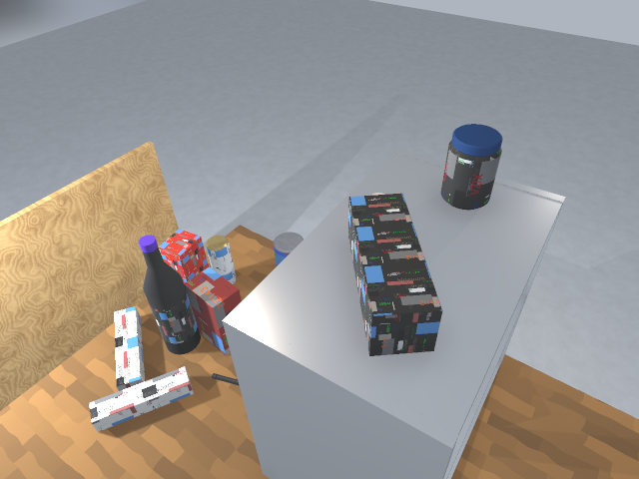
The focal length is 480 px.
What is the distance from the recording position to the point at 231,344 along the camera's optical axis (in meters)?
0.589

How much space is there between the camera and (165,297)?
0.922 metres

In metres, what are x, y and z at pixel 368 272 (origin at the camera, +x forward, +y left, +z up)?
(0.517, -0.053, -0.036)

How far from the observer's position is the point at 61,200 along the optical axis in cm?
125.1

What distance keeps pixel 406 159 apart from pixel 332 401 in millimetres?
445

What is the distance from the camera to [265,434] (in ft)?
2.349

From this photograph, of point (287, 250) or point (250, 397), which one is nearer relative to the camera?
point (250, 397)

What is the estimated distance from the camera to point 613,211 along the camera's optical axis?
241.4 centimetres

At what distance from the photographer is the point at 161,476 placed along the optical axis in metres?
0.850

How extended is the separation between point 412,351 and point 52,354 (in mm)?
1280

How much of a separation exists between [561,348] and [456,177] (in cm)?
144.6

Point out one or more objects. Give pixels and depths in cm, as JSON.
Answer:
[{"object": "bottle", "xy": [169, 300], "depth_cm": 93.1}, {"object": "box", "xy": [391, 276], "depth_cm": 51.2}, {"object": "can", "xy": [221, 257], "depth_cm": 111.6}]

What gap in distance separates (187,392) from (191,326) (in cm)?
13.4

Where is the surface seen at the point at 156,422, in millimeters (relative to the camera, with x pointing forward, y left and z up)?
(927, 316, -355)

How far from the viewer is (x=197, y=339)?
1051 mm

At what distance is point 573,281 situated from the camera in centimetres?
206.6

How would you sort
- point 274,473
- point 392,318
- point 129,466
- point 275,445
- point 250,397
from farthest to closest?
point 129,466, point 274,473, point 275,445, point 250,397, point 392,318

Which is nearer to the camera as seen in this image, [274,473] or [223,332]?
[274,473]
